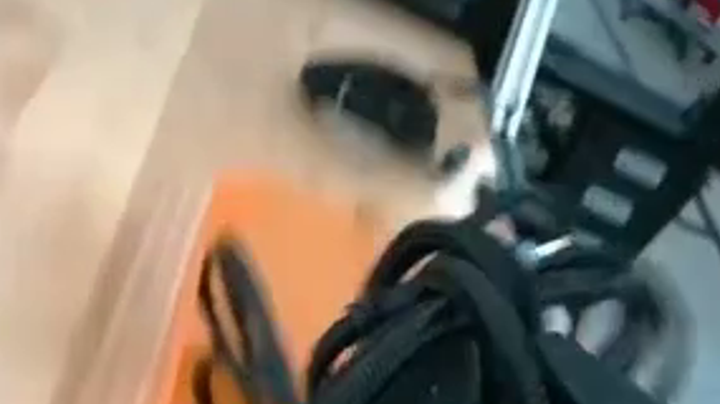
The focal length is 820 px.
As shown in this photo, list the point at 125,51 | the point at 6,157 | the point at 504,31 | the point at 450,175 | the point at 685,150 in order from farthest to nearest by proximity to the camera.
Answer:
the point at 685,150 > the point at 504,31 > the point at 450,175 > the point at 125,51 > the point at 6,157

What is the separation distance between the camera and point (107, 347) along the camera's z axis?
10.07 inches

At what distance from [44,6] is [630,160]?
0.44 m

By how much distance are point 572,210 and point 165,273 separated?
44.1cm

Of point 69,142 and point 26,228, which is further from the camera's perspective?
point 69,142

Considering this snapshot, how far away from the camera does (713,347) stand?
217.2 cm

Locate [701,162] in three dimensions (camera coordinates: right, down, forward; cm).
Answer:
(27.5, -3.2, 64.2)

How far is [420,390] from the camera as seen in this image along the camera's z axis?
8.5cm

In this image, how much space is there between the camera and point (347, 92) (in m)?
0.43

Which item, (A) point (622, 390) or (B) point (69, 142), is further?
(B) point (69, 142)

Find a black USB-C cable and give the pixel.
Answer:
[453,291]

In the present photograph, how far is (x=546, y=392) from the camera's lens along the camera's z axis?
0.09 m

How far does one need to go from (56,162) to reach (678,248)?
2.52 m

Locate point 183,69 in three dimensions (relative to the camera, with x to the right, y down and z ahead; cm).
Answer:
(-8.2, -6.2, 39.5)

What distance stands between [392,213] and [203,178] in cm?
9.3

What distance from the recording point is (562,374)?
88 mm

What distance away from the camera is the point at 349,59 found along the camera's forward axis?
0.45 m

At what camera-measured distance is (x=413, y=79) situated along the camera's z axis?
45.9 centimetres
